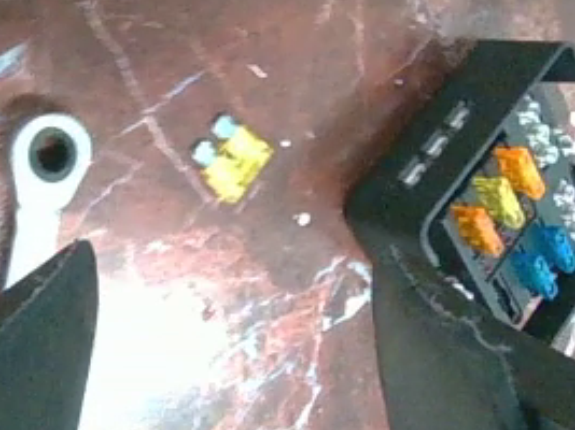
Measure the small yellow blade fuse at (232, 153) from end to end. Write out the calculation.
Actual size ≈ 1.9 cm
Opposite edges: (209, 184), (251, 131)
Size in the image = √((251 − 209)² + (184 − 131)²) = 68 px
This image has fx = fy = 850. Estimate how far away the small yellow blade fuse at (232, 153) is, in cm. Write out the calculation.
Depth = focal length × actual size / size in the image = 850 × 1.9 / 68 = 23.8 cm
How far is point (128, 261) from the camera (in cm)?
21.7
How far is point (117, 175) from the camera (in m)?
0.211
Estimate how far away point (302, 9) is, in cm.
23.9
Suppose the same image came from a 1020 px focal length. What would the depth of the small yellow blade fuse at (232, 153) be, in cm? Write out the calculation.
Depth = focal length × actual size / size in the image = 1020 × 1.9 / 68 = 28.5 cm
